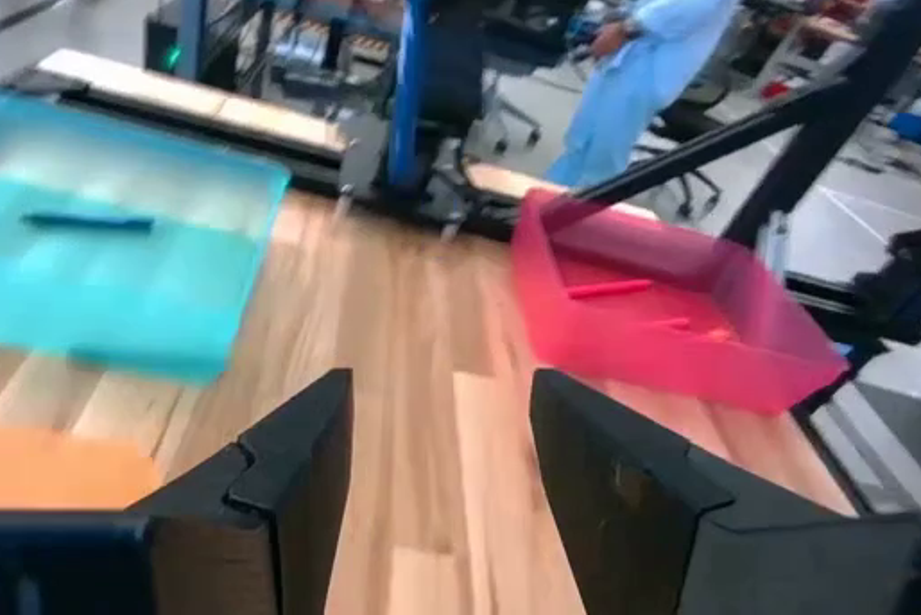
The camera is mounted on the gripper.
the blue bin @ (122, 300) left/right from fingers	left 17 cm
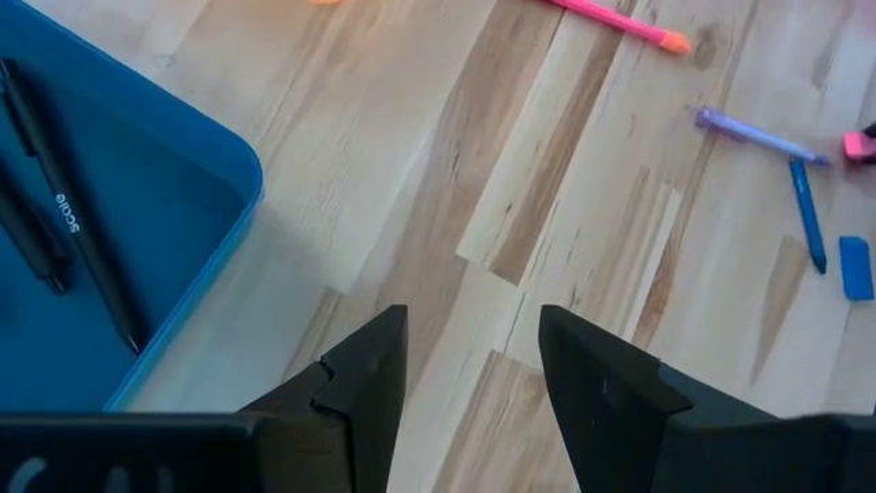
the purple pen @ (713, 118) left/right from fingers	right 18 cm
